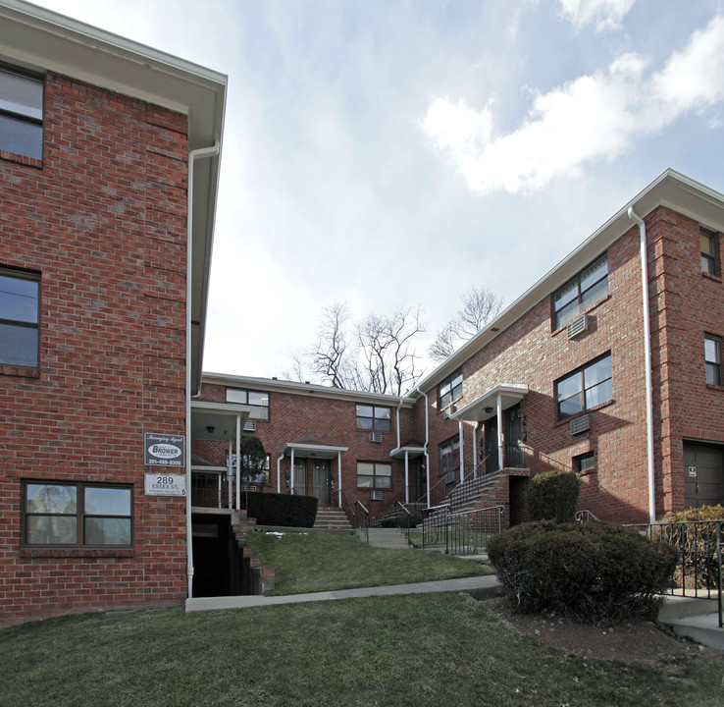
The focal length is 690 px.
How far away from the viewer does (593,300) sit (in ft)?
55.5

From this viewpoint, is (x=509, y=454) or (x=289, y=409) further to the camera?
(x=289, y=409)

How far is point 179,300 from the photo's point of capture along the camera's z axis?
10.3 meters

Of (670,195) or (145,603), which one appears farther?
(670,195)

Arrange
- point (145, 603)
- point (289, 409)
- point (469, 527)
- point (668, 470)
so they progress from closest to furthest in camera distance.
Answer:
point (145, 603)
point (668, 470)
point (469, 527)
point (289, 409)

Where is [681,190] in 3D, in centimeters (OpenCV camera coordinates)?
(666, -341, 1448)

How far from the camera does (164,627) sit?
7.21m

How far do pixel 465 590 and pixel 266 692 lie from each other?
376cm

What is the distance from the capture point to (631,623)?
697 cm

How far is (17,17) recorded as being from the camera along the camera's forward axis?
9367 millimetres

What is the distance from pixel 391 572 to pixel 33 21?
367 inches

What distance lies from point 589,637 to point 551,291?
13181 mm

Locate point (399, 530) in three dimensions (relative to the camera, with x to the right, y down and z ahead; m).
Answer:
(0.98, 4.60, 18.06)

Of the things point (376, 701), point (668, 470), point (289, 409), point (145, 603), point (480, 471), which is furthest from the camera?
point (289, 409)

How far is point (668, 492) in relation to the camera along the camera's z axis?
1329cm

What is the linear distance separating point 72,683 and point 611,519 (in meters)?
12.1

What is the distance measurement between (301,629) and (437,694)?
1.91 meters

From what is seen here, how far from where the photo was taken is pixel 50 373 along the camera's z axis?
9188 mm

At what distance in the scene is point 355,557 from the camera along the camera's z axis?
42.3 ft

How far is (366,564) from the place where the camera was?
1183cm

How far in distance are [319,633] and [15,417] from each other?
490 cm

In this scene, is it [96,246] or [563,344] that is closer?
[96,246]

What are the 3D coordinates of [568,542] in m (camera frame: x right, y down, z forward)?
(2.19, 2.00, 7.35)
